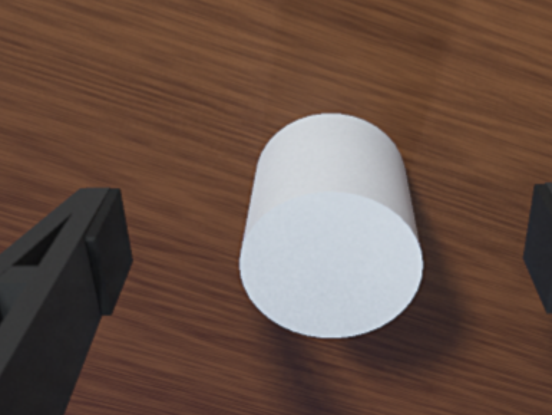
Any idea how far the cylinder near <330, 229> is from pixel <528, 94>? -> around 5.4 cm
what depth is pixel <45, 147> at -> around 15.5 cm
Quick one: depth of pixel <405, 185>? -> around 13.7 cm
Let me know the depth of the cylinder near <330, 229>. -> around 12.3 cm
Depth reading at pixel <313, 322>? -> around 13.6 cm
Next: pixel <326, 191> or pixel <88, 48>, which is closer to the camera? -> pixel <326, 191>
